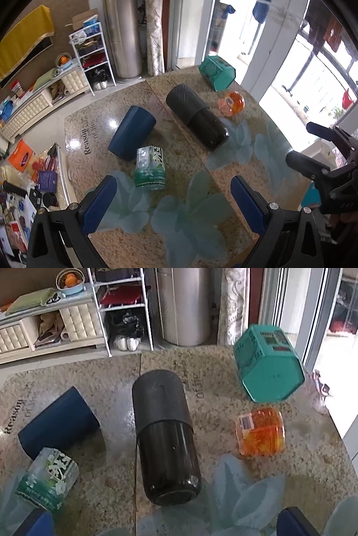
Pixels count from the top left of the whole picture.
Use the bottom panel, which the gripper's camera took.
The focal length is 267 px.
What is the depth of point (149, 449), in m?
0.312
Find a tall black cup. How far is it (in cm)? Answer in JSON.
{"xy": [165, 438], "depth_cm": 31.1}
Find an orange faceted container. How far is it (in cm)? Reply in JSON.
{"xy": [260, 431], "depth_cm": 32.1}
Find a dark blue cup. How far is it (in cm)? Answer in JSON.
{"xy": [61, 427], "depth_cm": 35.9}
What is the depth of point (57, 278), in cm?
153.5
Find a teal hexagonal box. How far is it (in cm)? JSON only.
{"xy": [269, 368], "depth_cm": 36.7}
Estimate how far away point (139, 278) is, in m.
1.362
